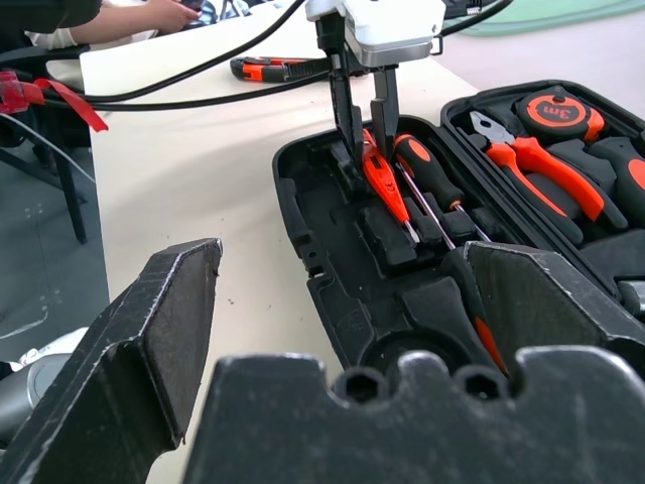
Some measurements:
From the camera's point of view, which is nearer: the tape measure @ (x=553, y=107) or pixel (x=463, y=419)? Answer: pixel (x=463, y=419)
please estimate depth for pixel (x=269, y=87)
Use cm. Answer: approximately 45.4 cm
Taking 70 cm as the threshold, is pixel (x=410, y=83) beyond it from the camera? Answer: no
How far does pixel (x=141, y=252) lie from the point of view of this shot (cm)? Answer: approximately 29.5 cm
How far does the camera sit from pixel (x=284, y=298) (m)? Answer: approximately 0.261 m
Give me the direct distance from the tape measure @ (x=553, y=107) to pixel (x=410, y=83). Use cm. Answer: approximately 15.7 cm
